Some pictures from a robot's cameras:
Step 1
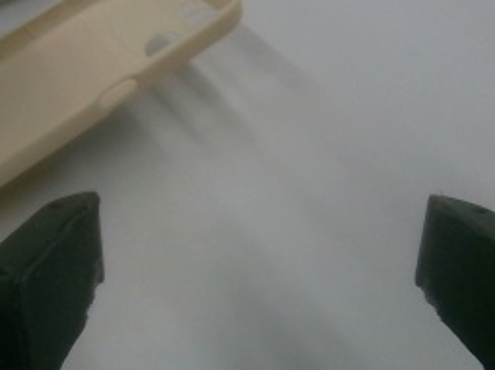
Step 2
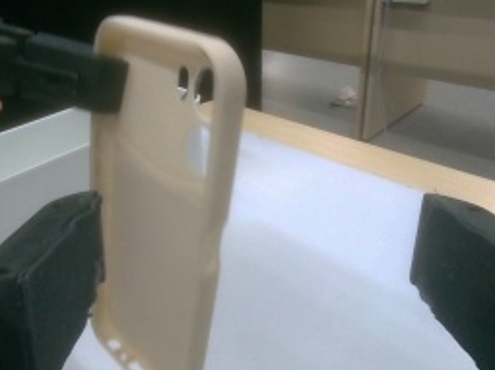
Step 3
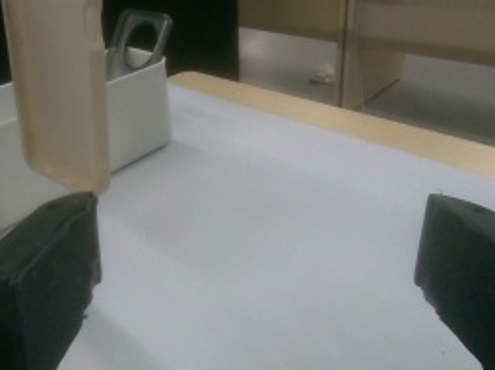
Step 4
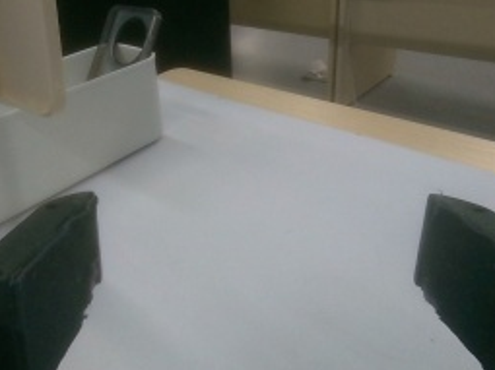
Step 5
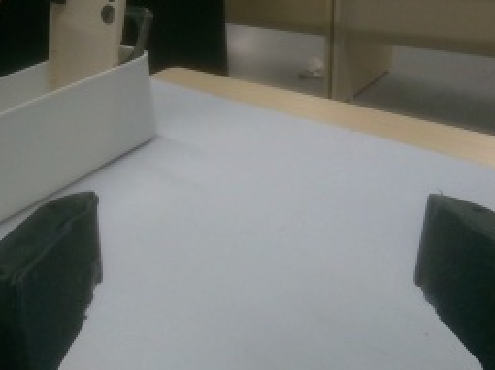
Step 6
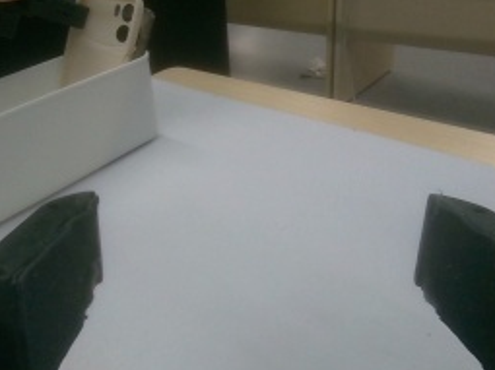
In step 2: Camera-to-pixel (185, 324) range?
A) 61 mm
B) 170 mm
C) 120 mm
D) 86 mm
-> B)
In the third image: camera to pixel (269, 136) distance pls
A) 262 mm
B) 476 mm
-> B)
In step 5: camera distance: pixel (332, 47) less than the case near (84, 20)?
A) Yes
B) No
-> B)
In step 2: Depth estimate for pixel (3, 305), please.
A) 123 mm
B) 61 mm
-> B)
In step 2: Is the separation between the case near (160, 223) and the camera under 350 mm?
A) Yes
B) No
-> A)
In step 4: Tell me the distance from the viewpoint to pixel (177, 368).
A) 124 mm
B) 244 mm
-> B)
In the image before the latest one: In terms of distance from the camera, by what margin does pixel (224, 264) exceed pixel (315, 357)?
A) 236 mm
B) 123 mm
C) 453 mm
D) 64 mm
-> D)
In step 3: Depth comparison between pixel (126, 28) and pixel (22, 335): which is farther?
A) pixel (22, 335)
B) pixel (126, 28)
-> B)
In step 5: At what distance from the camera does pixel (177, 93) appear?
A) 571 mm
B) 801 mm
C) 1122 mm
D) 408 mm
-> A)
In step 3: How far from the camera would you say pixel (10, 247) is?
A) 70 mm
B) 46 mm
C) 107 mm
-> A)
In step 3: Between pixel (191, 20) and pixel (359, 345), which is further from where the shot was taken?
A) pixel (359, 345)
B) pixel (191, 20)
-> B)
